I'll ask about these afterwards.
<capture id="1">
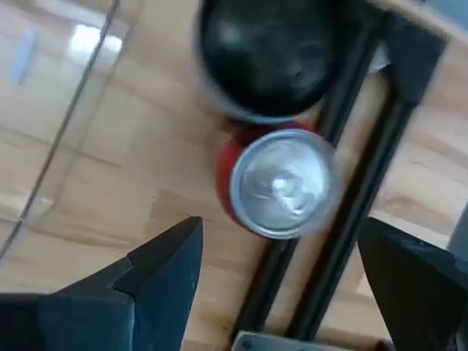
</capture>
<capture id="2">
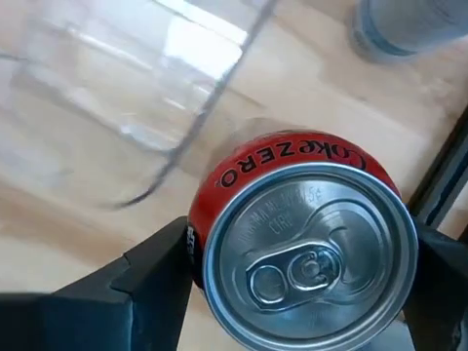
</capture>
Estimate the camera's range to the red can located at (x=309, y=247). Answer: 8.1cm
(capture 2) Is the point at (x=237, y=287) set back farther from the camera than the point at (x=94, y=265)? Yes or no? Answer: no
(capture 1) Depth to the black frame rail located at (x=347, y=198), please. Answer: 28.3cm
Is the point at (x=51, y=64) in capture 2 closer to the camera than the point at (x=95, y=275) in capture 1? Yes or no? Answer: no
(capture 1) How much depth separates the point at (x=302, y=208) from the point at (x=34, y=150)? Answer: 4.3cm
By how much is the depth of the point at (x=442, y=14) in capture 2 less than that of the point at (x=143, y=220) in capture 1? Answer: 13.4cm
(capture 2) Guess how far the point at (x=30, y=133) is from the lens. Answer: 26.0cm
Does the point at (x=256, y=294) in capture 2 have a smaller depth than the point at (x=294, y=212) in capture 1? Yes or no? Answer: yes
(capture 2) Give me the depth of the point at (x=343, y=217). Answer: 8.1cm
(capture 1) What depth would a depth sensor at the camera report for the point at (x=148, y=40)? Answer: 23.7cm
